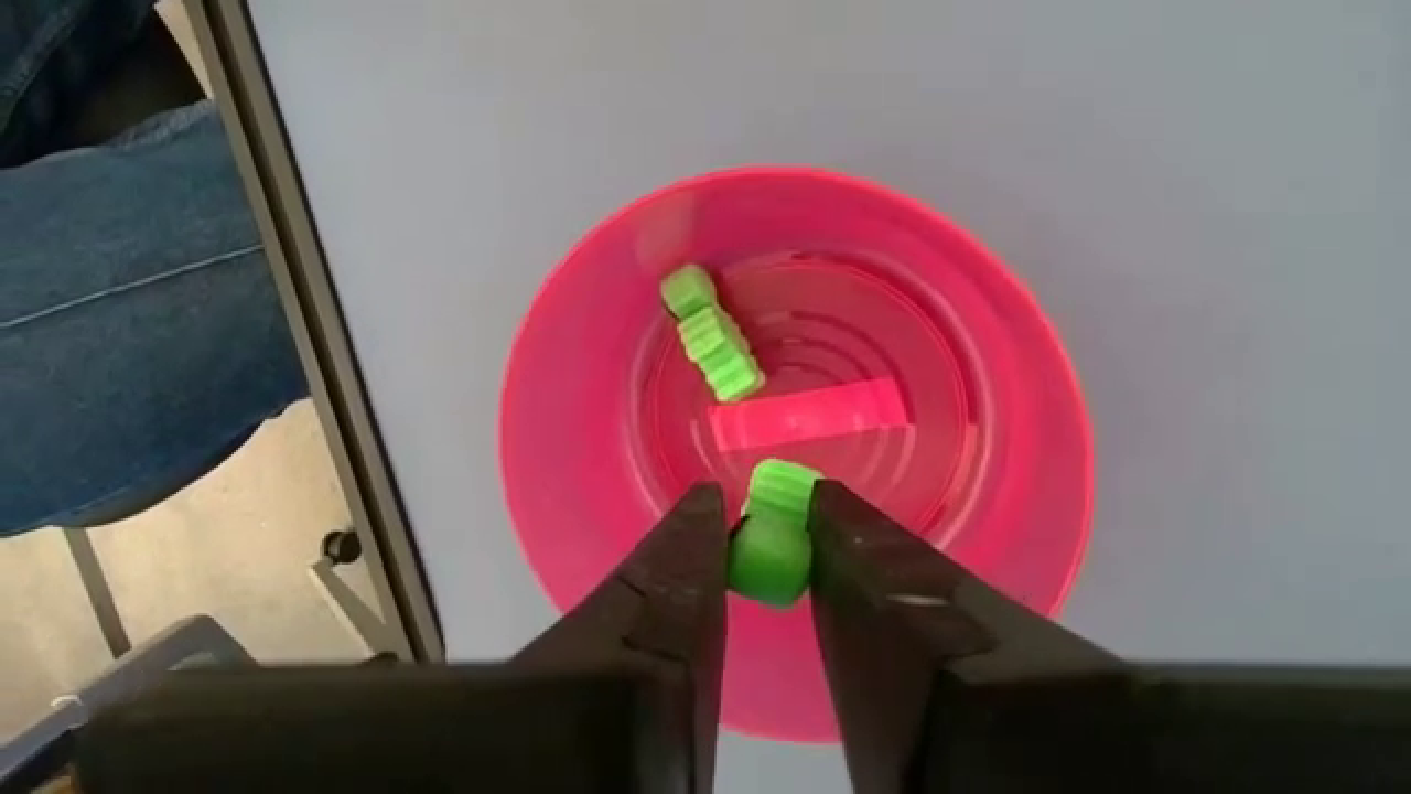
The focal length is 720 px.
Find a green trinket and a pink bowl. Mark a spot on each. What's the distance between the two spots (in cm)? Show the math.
Green trinket: at (770, 550), depth ≈ 9.8 cm
Pink bowl: at (1015, 442), depth ≈ 15.6 cm
Offset across the image ≈ 6.0 cm
Depth offset = 15.6 − 9.8 = 5.8 cm
Straight-line distance = √(offset across the image² + depth offset²) = √(6.0² + 5.8²) = 8.3 cm
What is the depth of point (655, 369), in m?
0.184
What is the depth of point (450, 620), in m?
0.233
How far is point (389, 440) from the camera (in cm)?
22.4
